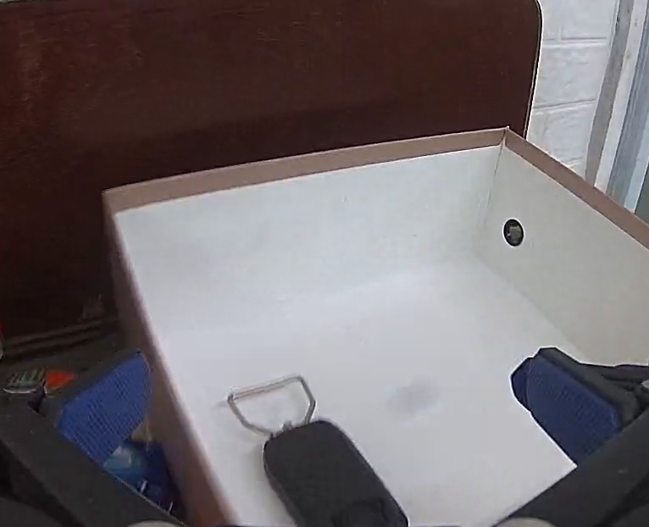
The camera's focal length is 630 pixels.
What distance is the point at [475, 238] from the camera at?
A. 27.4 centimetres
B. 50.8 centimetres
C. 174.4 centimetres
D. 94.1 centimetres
B
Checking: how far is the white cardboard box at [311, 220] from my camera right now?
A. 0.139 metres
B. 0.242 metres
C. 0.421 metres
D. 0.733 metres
C
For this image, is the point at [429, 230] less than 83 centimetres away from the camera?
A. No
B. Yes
B
